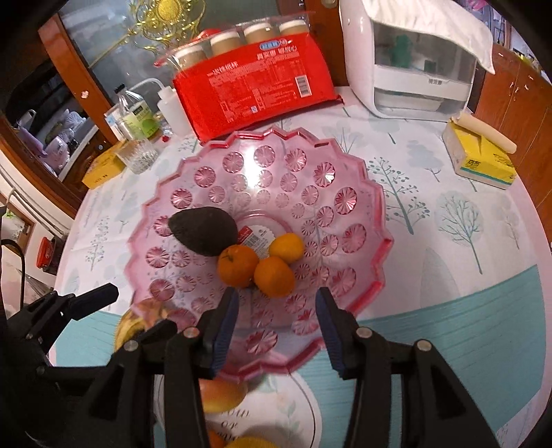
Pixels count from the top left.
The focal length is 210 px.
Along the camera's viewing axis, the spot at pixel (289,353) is 0.131 m out.
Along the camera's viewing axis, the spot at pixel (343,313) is 0.091 m out.
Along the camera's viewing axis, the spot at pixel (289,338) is 0.148 m out.
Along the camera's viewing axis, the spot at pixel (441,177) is 0.238 m out.
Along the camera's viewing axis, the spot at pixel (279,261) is 0.188 m out.
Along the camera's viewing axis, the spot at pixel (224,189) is 0.271 m out.
